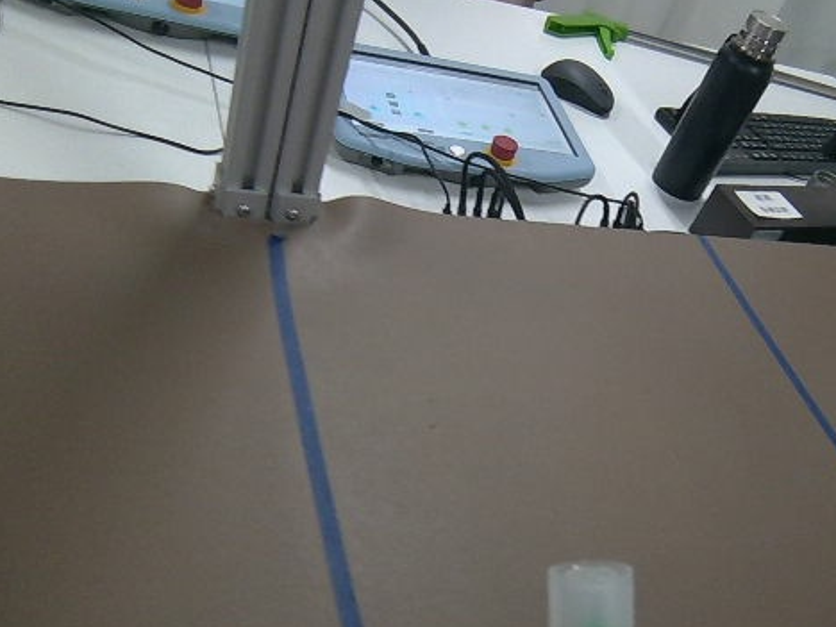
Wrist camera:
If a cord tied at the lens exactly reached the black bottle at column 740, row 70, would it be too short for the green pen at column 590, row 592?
No.
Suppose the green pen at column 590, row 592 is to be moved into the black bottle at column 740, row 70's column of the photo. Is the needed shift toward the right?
Yes.
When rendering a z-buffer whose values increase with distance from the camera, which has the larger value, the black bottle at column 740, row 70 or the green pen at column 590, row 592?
The black bottle.
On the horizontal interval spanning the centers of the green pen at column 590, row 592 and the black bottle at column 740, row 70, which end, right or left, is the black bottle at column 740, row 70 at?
Right.
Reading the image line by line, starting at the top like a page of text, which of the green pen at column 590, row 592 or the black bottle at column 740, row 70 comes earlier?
The black bottle.
